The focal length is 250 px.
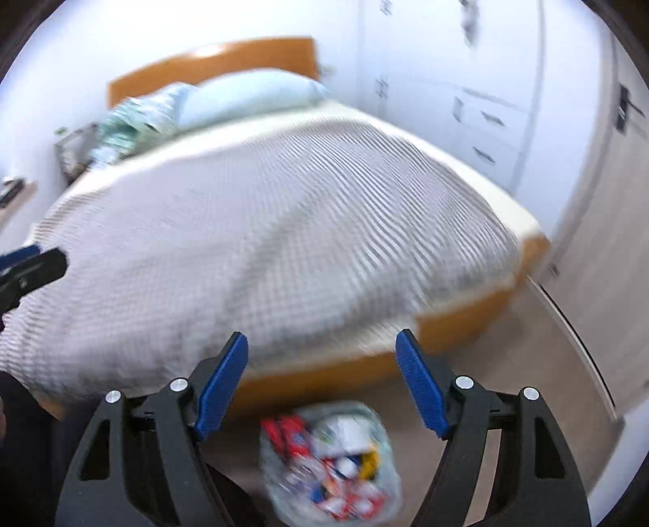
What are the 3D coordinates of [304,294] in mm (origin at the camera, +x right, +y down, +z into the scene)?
(-25, 33, 319)

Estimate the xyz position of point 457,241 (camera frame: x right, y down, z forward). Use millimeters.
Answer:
(231, -47, 387)

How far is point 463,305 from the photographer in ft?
1.34

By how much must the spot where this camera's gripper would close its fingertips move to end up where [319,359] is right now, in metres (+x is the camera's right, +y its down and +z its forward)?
(-0.008, 0.090, 0.204)

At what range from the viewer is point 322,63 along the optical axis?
1628 millimetres

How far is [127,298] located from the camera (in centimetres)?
28.3

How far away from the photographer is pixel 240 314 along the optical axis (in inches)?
11.58

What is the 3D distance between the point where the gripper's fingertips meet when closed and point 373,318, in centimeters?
21.4

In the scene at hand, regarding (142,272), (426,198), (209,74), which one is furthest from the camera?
(209,74)

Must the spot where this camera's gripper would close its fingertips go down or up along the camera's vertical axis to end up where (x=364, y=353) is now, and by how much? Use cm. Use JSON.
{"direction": "down", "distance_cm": 8.5}

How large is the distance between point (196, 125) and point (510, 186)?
5.465 feet

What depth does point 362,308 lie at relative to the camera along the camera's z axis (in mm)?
322

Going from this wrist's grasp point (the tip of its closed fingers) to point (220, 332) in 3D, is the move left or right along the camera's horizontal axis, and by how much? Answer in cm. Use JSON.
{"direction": "left", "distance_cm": 12.6}

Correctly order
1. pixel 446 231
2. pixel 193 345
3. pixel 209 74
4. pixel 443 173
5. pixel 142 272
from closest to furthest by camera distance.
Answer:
pixel 193 345, pixel 142 272, pixel 446 231, pixel 443 173, pixel 209 74

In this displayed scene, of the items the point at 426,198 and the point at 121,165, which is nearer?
the point at 426,198

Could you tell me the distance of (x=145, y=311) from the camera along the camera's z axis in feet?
0.90

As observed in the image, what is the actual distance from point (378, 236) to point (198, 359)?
12.36 inches

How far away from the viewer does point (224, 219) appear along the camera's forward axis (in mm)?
435

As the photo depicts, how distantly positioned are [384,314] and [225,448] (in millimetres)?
616

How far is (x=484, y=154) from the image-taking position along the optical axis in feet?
3.26

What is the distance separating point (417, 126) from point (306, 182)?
4.354ft

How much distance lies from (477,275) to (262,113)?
137.1 cm

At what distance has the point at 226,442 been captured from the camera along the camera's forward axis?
1.817 feet

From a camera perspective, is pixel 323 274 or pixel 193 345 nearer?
pixel 193 345

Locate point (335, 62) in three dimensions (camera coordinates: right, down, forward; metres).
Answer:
(0.099, -1.827, 1.649)

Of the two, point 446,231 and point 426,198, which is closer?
point 446,231

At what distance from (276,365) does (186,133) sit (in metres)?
1.37
